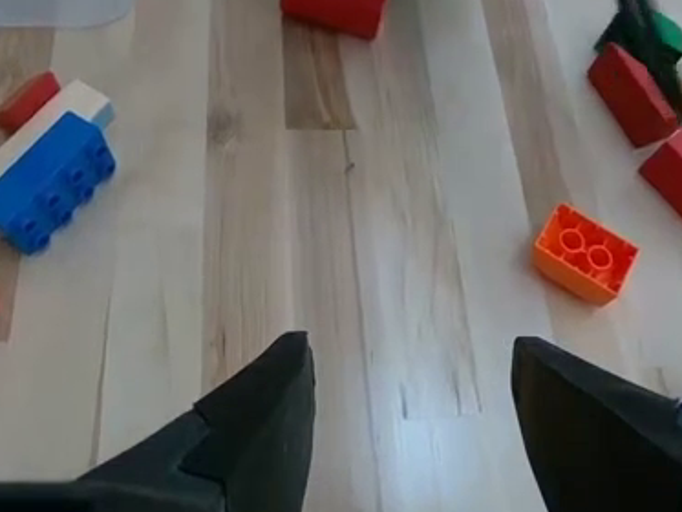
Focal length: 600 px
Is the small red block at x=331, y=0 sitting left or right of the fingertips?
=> Left.
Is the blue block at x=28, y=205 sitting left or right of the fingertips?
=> Left.
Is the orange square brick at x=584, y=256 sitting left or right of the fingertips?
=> Right.
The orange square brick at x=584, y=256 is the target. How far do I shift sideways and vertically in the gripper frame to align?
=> Right by 10.1 cm and down by 5.1 cm.
